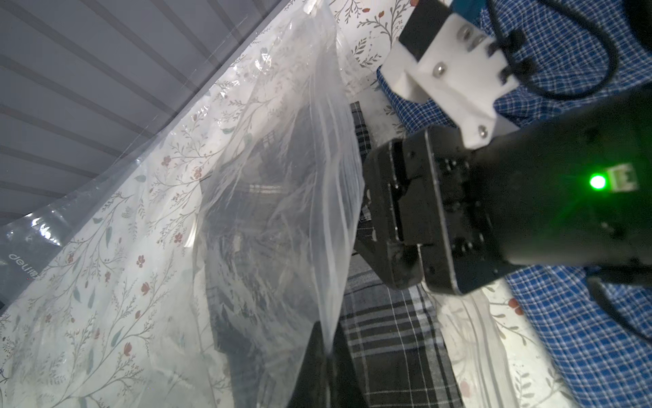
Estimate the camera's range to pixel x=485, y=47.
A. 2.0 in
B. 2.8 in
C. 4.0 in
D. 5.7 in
C
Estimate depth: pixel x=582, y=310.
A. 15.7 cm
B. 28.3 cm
A
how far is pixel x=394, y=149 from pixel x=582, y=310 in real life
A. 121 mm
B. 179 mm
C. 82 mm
B
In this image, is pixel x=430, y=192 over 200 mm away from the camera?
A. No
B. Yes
A
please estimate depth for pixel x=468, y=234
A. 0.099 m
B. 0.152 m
A
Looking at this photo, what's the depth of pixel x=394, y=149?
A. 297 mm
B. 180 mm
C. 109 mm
C
